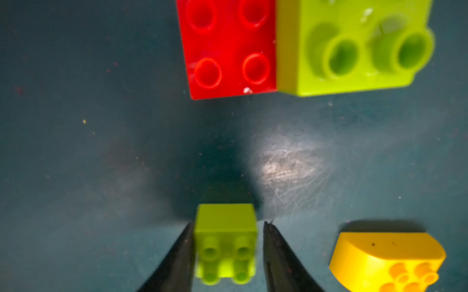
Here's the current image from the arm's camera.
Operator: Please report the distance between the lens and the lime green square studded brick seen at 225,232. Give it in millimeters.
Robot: I'd estimate 74mm.
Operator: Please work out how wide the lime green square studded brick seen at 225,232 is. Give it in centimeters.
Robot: Approximately 2.8cm.
